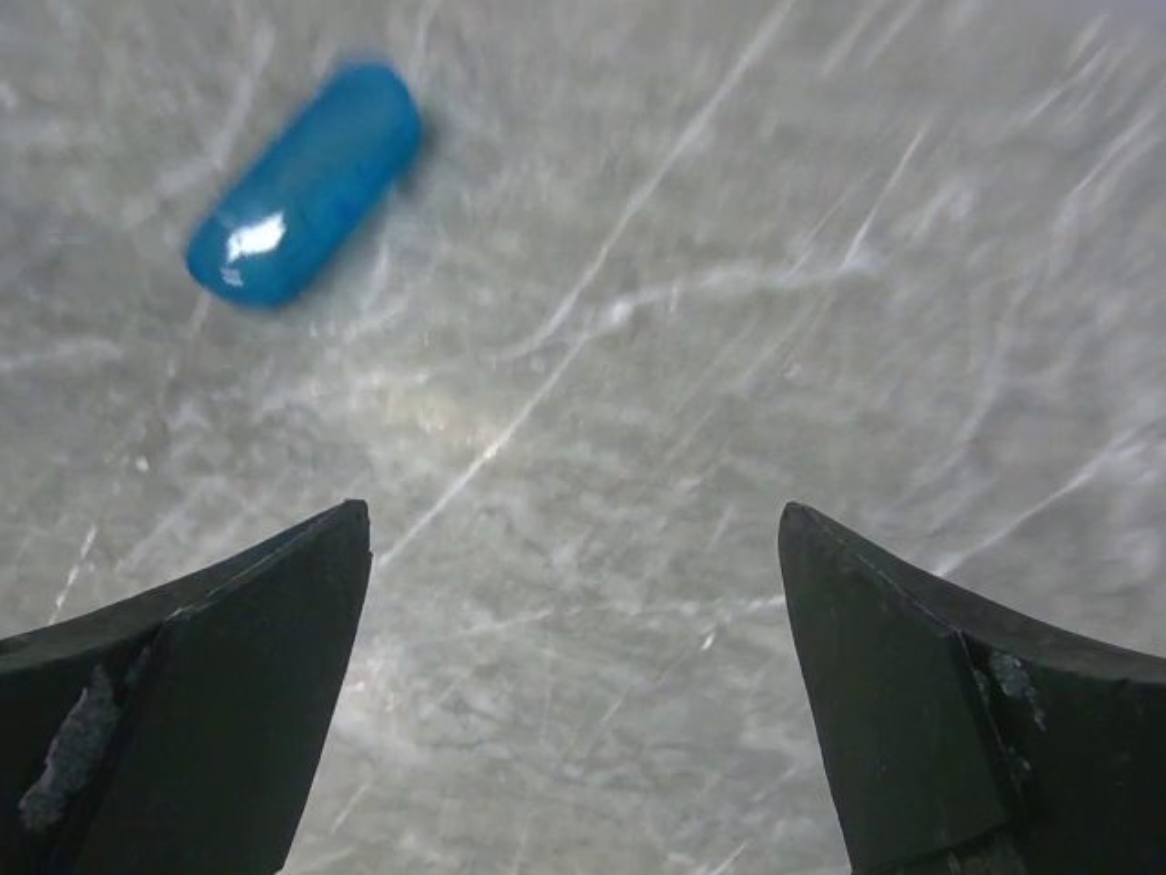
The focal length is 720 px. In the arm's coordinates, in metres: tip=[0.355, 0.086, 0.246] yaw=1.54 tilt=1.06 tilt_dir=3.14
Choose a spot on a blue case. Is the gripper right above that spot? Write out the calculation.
Blue case: pixel (325, 172)
Going straight down, the gripper lands at: (614, 548)
Gap right in the image: about -0.154 m
Gap up in the image: about 0.198 m
Image right, in the arm's axes = (cos(yaw), sin(yaw)) = (cos(1.54), sin(1.54)) = (0.031, 1.000)
Image up, in the arm's axes = (-sin(yaw), cos(yaw)) = (-1.000, 0.031)
Move = gap right * image right + gap up * image up = -0.154 * (0.031, 1.000) + 0.198 * (-1.000, 0.031) = (-0.203, -0.148) m
New position = tip + move = (0.355, 0.086) + (-0.203, -0.148) = (0.152, -0.062) m
Length of the move = sqrt((-0.203)^2 + (-0.148)^2) = 0.251 m
Lined up (within 0.02 m)? 0.251 >= 0.02, so no
